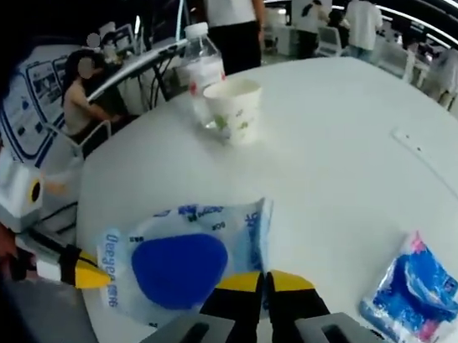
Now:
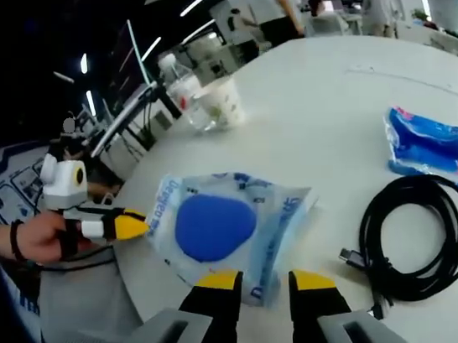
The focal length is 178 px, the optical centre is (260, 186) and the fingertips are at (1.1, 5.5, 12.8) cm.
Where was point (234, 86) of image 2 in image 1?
[257, 100]
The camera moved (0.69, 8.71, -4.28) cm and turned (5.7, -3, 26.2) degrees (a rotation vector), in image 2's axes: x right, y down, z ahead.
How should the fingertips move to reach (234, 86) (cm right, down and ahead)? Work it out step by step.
Same point in image 1: (257, 100)
Lens distortion: too large to triangulate
Depth by eye ≈ 25.7 cm
Right of the camera ≈ -4.3 cm
Down from the camera ≈ -16.3 cm
Offset = (right, down, depth) − fingertips = (-4.3, -16.3, 25.7) − (1.1, 5.5, 12.8) = (-5.4, -21.8, 12.9) cm
Would the fingertips close on that exact spot? no
